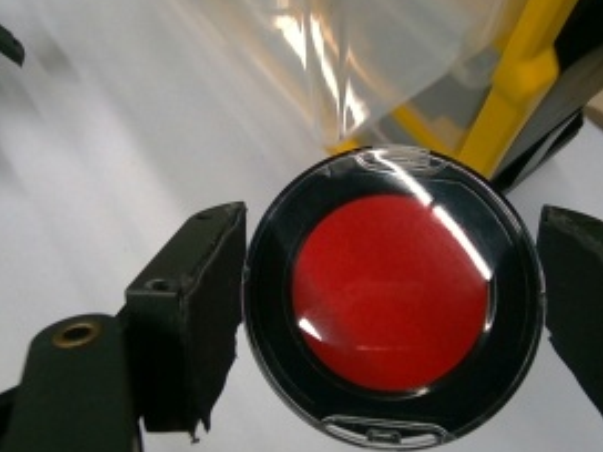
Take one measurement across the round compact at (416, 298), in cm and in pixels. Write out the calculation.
True size ≈ 5.0 cm
Endpoints: (244, 298), (542, 298)
Apparent size = 542 - 244 = 298 px
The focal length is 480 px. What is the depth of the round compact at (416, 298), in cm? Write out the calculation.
Distance = focal length * true size / apparent size = 480 * 5.0 / 298 = 8.1 cm
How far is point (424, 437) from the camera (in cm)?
7.5
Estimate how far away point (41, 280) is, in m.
0.35
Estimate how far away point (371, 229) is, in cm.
8.5
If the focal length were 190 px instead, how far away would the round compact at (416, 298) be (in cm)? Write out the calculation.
Distance = focal length * true size / apparent size = 190 * 5.0 / 298 = 3.2 cm
